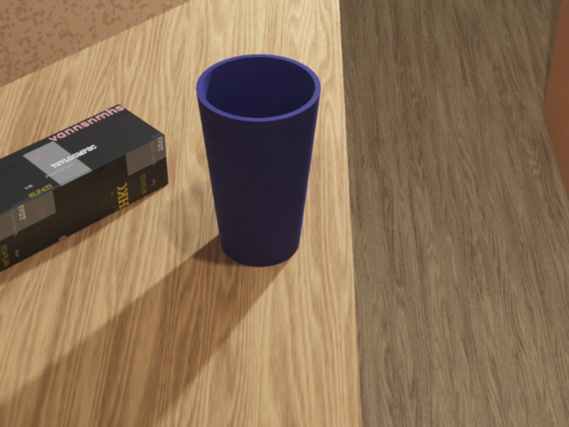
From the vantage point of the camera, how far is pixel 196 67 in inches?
31.90

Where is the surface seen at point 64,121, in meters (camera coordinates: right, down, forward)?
(-0.145, -0.061, 0.757)

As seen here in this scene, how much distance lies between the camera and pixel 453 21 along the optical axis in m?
2.761

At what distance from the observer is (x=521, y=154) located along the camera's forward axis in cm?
233.5

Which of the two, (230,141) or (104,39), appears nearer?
(230,141)

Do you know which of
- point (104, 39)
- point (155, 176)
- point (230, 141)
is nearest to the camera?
point (230, 141)

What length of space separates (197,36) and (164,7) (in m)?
0.045

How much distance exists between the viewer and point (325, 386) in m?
0.574

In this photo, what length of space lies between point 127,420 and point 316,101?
184 mm

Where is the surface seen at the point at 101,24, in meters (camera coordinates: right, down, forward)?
(-0.132, -0.136, 0.831)

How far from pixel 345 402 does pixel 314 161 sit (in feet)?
0.660

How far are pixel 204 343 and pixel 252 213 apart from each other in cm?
7.4

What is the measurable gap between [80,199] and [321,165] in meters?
0.155

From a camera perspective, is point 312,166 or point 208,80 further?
point 312,166

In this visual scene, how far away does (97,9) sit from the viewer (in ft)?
2.695

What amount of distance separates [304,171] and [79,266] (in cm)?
13.9

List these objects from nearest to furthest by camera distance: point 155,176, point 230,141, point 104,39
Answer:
point 230,141 → point 155,176 → point 104,39

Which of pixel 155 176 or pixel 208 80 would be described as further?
pixel 155 176

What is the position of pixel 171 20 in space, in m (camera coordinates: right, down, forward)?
(-0.084, -0.145, 0.863)

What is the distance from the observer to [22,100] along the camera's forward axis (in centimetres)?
77.6

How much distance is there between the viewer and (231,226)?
630 mm

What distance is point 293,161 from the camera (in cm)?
59.9

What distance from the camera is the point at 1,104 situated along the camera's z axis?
0.772 meters
